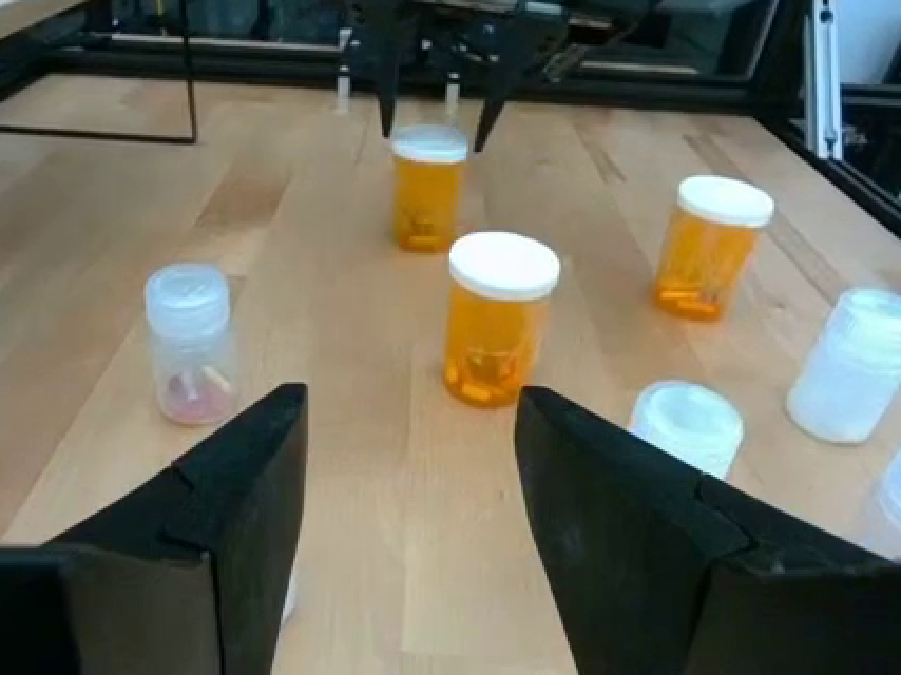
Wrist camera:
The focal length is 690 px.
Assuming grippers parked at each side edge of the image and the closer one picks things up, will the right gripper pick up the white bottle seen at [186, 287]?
no
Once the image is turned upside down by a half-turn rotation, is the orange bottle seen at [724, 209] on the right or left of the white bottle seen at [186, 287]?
left
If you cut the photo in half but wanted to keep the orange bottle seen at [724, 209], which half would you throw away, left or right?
left
